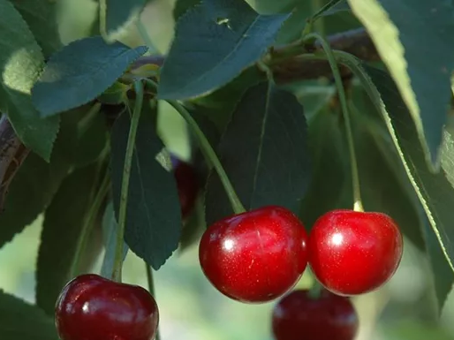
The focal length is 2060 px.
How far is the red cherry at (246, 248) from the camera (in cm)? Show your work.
Edge pixels: (198, 254), (307, 254)
Real size ≈ 2.2 cm
Size in the image = 307 - 198 = 109 px
Distance = focal length · real size / size in the image = 2060 · 2.2 / 109 = 41.6 cm
